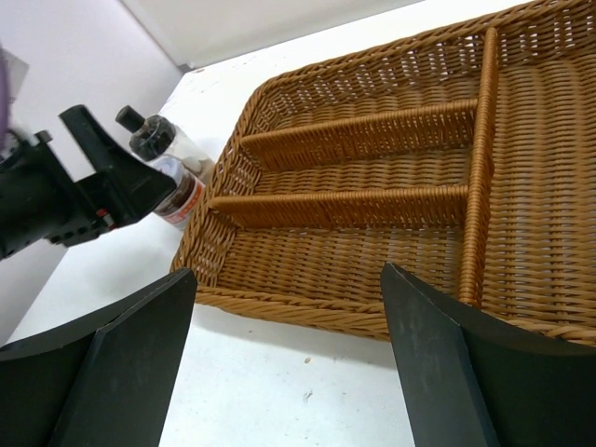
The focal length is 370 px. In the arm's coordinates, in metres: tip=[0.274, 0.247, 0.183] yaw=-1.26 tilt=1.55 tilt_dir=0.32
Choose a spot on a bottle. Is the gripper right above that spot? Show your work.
Bottle: at (155, 137)
Spot straight below the gripper: (404, 376)
Offset right in the picture ≈ -0.216 m
Offset up in the picture ≈ 0.282 m
Picture right, in the arm's axes = (cos(yaw), sin(yaw)) = (cos(-1.26), sin(-1.26)) = (0.306, -0.952)
Picture up, in the arm's axes = (-sin(yaw), cos(yaw)) = (0.952, 0.306)
Move = offset right * picture right + offset up * picture up = -0.216 * (0.306, -0.952) + 0.282 * (0.952, 0.306) = (0.202, 0.292) m
New position = tip + move = (0.274, 0.247) + (0.202, 0.292) = (0.476, 0.539) m
Length of the move = sqrt(0.202^2 + 0.292^2) = 0.355 m
Lined up (within 0.02 m)? 0.355 >= 0.02, so no
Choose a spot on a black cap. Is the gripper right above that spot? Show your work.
Black cap: at (128, 118)
Spot straight below the gripper: (404, 376)
Offset right in the picture ≈ -0.230 m
Offset up in the picture ≈ 0.290 m
Picture right, in the arm's axes = (cos(yaw), sin(yaw)) = (cos(-1.26), sin(-1.26)) = (0.306, -0.952)
Picture up, in the arm's axes = (-sin(yaw), cos(yaw)) = (0.952, 0.306)
Move = offset right * picture right + offset up * picture up = -0.230 * (0.306, -0.952) + 0.290 * (0.952, 0.306) = (0.206, 0.308) m
New position = tip + move = (0.274, 0.247) + (0.206, 0.308) = (0.480, 0.555) m
Length of the move = sqrt(0.206^2 + 0.308^2) = 0.371 m
Lined up (within 0.02 m)? 0.371 >= 0.02, so no
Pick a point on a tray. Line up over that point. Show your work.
Tray: at (358, 162)
Spot straight below the gripper: (404, 376)
Offset right in the picture ≈ -0.004 m
Offset up in the picture ≈ 0.213 m
Picture right, in the arm's axes = (cos(yaw), sin(yaw)) = (cos(-1.26), sin(-1.26)) = (0.306, -0.952)
Picture up, in the arm's axes = (-sin(yaw), cos(yaw)) = (0.952, 0.306)
Move = offset right * picture right + offset up * picture up = -0.004 * (0.306, -0.952) + 0.213 * (0.952, 0.306) = (0.202, 0.069) m
New position = tip + move = (0.274, 0.247) + (0.202, 0.069) = (0.476, 0.316) m
Length of the move = sqrt(0.202^2 + 0.069^2) = 0.213 m
Lined up before moving (within 0.02 m)? 0.213 >= 0.02, so no
